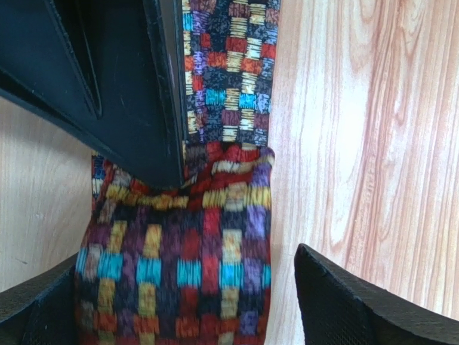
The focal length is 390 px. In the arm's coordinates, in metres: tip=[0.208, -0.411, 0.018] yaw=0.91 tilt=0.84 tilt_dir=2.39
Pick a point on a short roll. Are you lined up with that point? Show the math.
Short roll: pixel (174, 277)
Where the gripper would land if lowered straight down: (199, 253)
Error right in the image ≈ -0.011 m
Error up in the image ≈ -0.001 m
Image right, in the arm's axes = (cos(yaw), sin(yaw)) = (cos(0.91), sin(0.91)) = (0.614, 0.790)
Image up, in the arm's axes = (-sin(yaw), cos(yaw)) = (-0.790, 0.614)
Move = error right × image right + error up × image up = -0.011 × (0.614, 0.790) + (-0.001) × (-0.790, 0.614) = (-0.006, -0.009) m
New position = tip + move = (0.208, -0.411) + (-0.006, -0.009) = (0.202, -0.420) m
Distance to move = √((-0.006)² + (-0.009)²) = 0.011 m
Lined up (within 0.02 m)? 0.011 < 0.02, so yes
